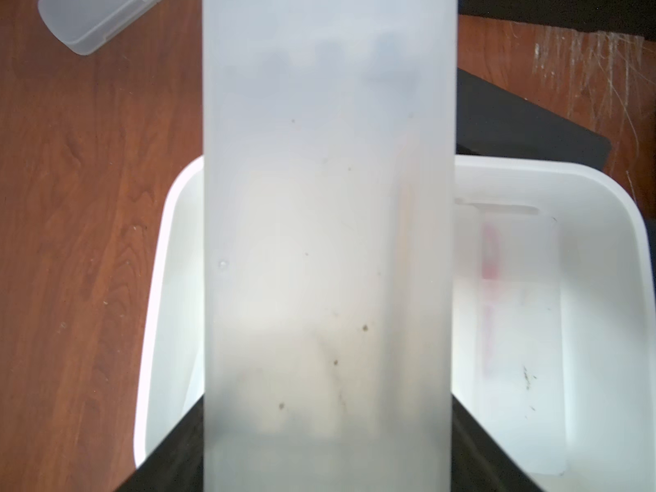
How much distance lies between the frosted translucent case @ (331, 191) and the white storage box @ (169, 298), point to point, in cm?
19.5 cm
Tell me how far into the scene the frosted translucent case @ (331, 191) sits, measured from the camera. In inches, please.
3.0 in
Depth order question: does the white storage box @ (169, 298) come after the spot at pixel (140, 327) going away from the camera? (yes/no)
No
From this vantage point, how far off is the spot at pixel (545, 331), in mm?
237 mm
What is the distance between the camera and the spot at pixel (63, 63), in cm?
30.5 cm
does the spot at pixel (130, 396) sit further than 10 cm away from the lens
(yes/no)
Yes
